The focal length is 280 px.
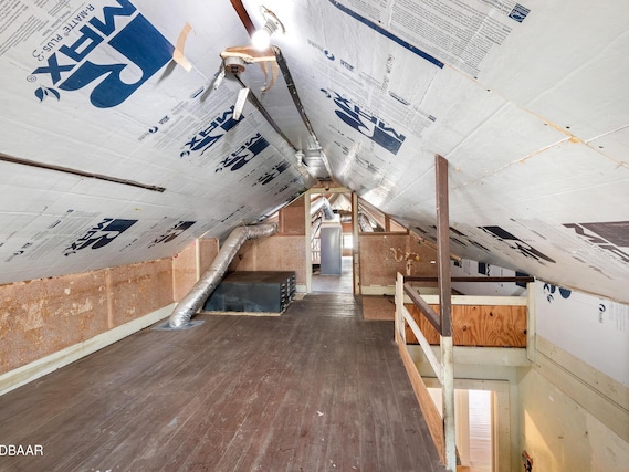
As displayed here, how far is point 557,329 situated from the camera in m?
2.94

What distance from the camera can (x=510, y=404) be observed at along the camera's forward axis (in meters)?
3.68

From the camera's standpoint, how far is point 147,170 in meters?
2.25

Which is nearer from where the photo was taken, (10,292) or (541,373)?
(10,292)

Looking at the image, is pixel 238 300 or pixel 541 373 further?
pixel 238 300

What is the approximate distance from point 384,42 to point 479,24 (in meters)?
0.39

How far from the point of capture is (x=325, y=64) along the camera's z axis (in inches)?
61.1

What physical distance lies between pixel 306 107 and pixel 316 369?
2622 mm

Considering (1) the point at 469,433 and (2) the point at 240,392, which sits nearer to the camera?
(2) the point at 240,392

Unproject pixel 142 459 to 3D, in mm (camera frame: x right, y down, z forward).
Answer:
(-1123, 1450, 1808)

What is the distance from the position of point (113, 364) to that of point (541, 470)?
15.9 ft

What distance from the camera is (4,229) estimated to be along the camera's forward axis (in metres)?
1.92

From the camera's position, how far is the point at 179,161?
241 centimetres

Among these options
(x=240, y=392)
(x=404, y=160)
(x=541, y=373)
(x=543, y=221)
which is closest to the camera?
(x=543, y=221)

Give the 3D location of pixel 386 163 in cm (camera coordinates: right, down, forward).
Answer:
(62, -64, 250)

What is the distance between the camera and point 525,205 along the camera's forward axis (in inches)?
62.0

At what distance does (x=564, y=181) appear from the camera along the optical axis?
3.87 feet

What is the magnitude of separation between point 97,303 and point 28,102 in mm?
3013

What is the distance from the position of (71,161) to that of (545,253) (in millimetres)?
3380

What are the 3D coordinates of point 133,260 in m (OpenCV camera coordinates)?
(-2.59, 0.35, 3.97)

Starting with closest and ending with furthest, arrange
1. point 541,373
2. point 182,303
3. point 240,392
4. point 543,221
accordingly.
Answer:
1. point 543,221
2. point 240,392
3. point 541,373
4. point 182,303

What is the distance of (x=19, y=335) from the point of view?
265 centimetres

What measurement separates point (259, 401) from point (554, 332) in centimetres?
303
